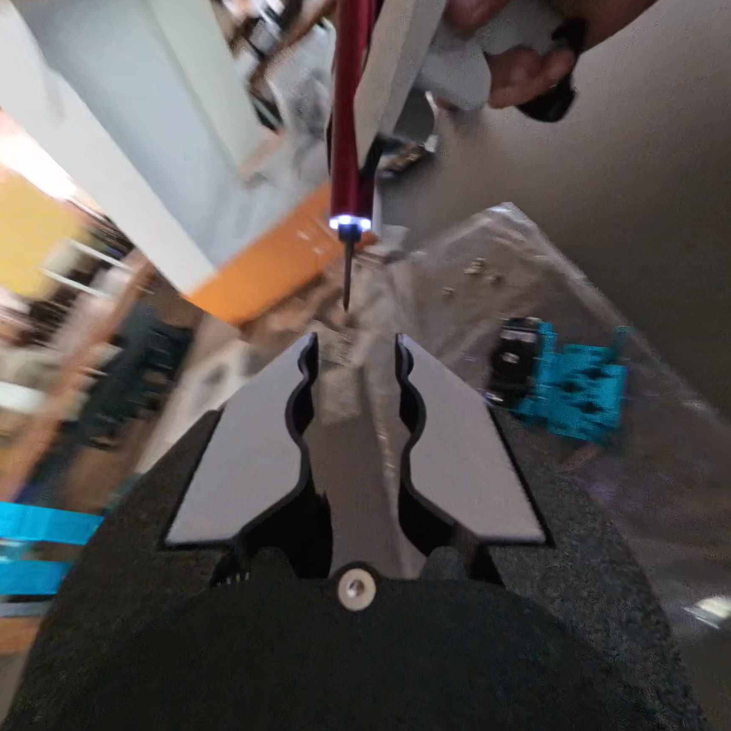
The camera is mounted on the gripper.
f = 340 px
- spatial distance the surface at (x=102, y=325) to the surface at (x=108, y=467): 2.253 meters
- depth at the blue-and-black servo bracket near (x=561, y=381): 0.196 meters
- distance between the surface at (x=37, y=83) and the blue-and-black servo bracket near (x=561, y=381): 0.455 meters
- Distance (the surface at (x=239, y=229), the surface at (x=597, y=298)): 0.530 meters
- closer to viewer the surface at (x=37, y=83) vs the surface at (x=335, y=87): The surface at (x=335, y=87)
